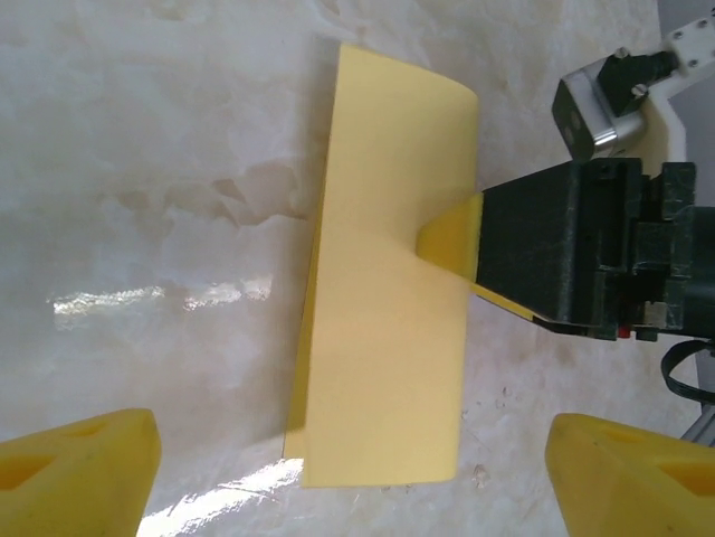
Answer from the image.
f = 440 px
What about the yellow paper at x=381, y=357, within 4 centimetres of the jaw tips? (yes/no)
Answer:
no
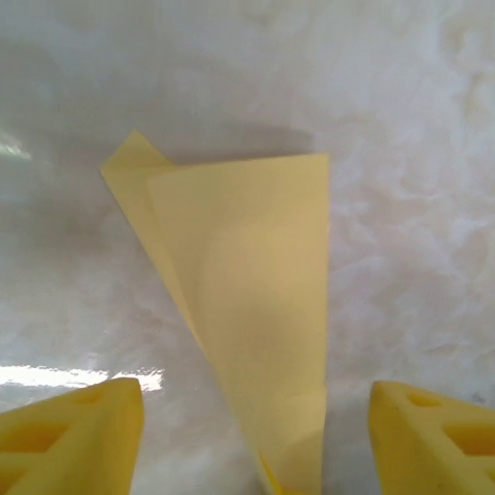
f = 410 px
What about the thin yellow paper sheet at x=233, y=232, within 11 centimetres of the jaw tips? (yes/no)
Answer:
yes
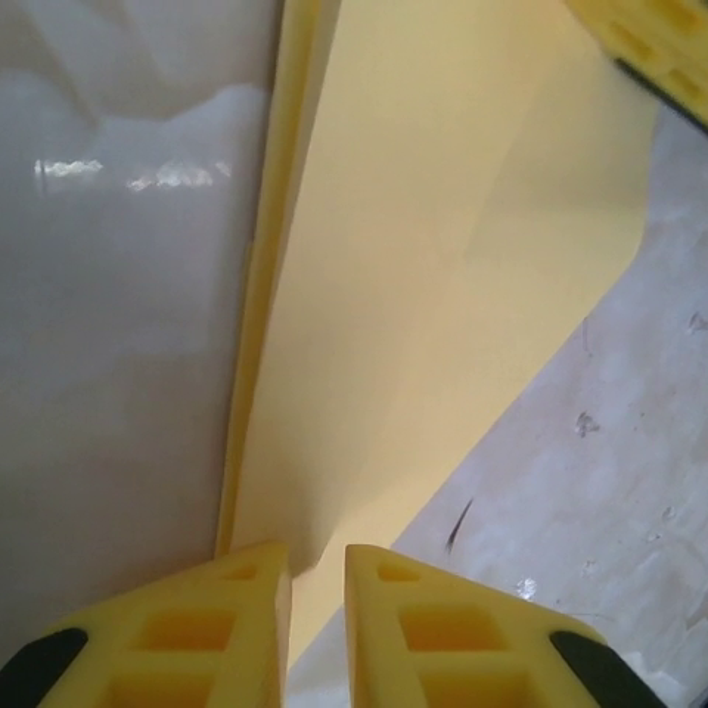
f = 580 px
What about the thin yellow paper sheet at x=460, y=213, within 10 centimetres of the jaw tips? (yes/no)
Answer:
yes
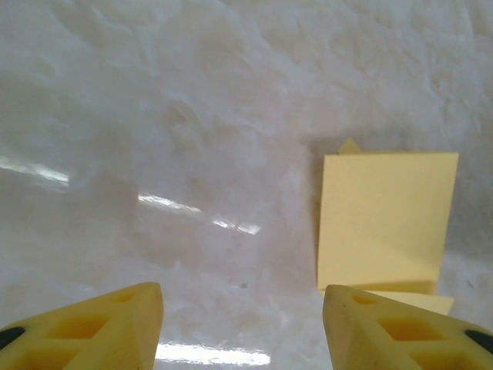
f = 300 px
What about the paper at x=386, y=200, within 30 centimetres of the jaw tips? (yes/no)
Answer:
yes
